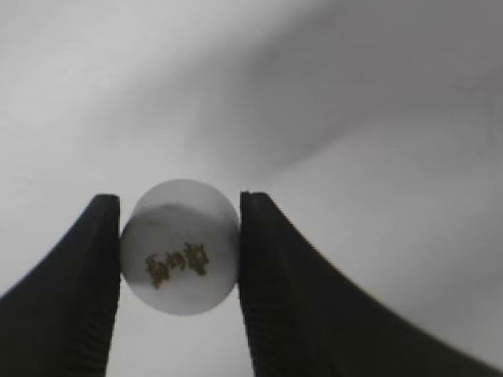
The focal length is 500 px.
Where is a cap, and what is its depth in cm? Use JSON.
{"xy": [181, 247], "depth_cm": 11.5}
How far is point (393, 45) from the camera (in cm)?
14.4
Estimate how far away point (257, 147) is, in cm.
16.0
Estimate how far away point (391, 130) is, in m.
0.15
